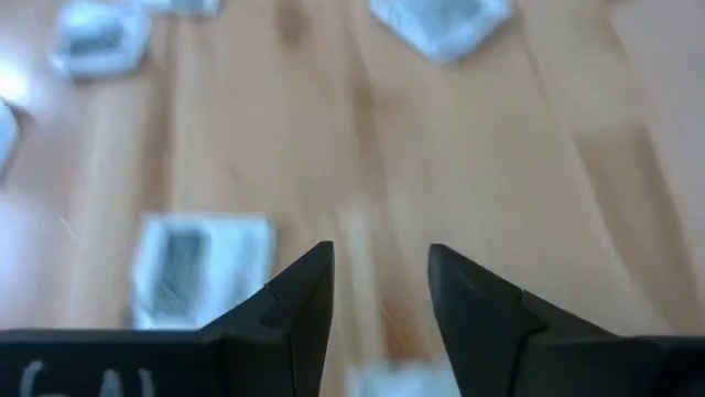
To slide the thin white packet seen at [104, 29] to the horizontal centre of the photo, which way should it move, right or left?
=> right
If I tell you to grab whichever is farther right in the image, which do you take, the thin white packet seen at [104, 29] or the plain white packet seen at [444, 27]?
=> the plain white packet
